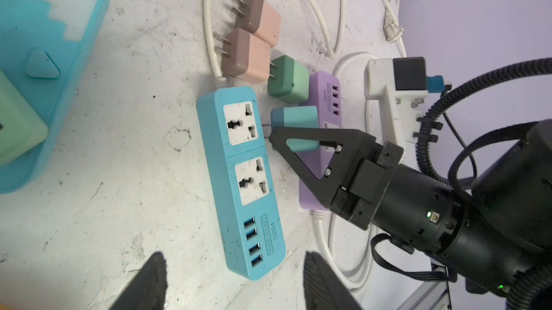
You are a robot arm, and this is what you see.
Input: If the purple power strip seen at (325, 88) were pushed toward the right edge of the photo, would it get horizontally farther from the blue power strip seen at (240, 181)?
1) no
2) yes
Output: 2
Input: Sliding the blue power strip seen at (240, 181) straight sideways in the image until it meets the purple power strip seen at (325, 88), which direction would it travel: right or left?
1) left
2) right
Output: 2
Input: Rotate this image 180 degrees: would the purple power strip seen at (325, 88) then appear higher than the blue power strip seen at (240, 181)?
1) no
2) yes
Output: 1
